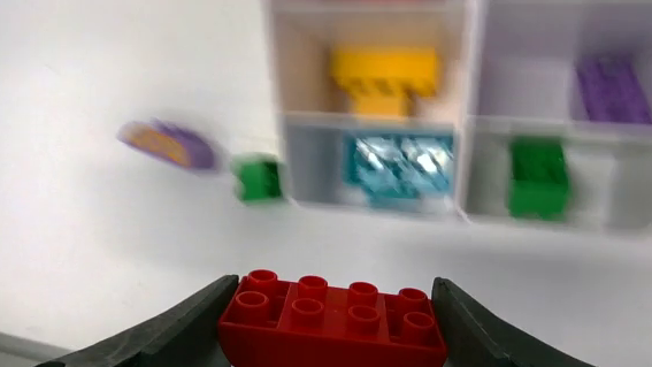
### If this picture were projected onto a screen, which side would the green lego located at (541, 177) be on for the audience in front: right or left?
right

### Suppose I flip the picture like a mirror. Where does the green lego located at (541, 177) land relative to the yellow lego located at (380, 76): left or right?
left

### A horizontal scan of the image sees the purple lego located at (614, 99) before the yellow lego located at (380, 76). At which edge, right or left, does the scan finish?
left

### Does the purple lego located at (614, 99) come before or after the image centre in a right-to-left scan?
before

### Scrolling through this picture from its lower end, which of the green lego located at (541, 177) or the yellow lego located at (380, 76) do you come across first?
the green lego

